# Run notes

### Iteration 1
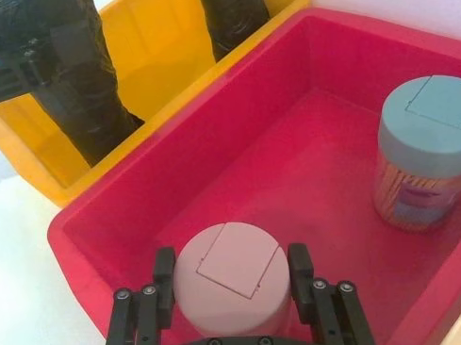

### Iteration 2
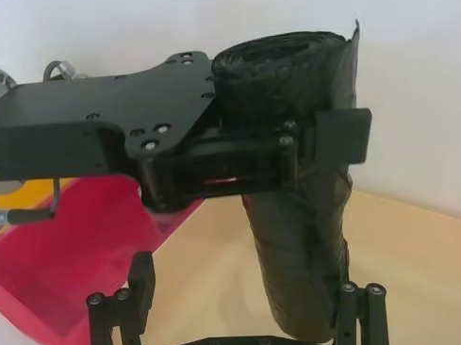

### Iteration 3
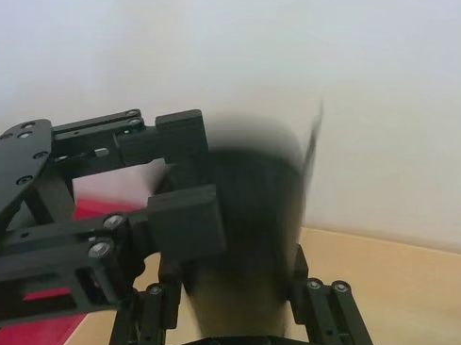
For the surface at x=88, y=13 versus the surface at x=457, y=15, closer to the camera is the surface at x=457, y=15.
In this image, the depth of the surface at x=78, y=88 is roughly 14.1 inches.
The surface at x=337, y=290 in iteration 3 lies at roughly 5.8 inches from the camera.
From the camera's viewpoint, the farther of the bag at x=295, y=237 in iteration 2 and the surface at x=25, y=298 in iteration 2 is the surface at x=25, y=298 in iteration 2.
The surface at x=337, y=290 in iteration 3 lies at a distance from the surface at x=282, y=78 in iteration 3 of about 6.0 inches.
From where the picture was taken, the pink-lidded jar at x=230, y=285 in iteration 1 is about 5.9 inches away.
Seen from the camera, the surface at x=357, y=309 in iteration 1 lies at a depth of 5.4 inches.
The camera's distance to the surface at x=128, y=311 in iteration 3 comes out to 5.3 inches.
